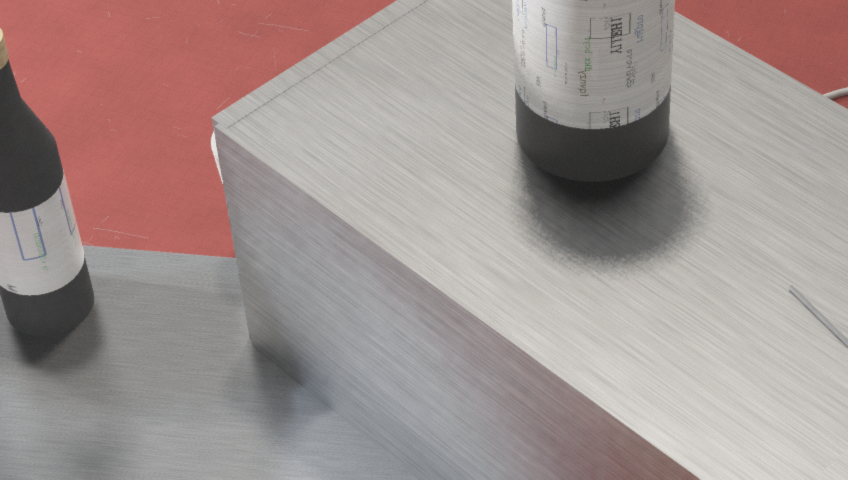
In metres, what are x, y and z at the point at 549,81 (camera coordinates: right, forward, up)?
(0.068, 1.086, 0.086)

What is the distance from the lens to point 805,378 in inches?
40.08

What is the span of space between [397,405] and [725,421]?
0.255 meters

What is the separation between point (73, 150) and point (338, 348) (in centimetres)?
34.7

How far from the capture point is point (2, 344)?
1329mm

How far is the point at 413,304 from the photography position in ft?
3.635

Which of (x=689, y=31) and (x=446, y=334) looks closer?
(x=446, y=334)

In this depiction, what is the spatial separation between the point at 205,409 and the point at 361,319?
6.44 inches

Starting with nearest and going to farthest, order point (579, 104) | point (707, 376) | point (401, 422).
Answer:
point (707, 376) → point (579, 104) → point (401, 422)

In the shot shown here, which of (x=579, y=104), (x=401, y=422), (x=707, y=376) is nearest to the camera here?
(x=707, y=376)

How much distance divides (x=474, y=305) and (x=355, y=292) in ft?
0.365

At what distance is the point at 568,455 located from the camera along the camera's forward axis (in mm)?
1066

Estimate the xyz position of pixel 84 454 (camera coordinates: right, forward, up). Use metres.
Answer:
(-0.213, 1.259, -0.135)

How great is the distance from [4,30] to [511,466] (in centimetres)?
64.9

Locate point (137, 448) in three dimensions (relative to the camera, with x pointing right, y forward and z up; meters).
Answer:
(-0.180, 1.260, -0.131)

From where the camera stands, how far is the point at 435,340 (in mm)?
1111

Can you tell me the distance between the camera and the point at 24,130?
4.026 feet

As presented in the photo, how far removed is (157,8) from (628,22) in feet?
2.022

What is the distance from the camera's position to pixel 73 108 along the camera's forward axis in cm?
149.6

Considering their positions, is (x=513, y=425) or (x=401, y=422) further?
(x=401, y=422)

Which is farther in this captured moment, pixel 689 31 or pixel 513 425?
pixel 689 31

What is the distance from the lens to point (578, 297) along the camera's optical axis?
106.6 cm

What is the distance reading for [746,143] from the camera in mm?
1143
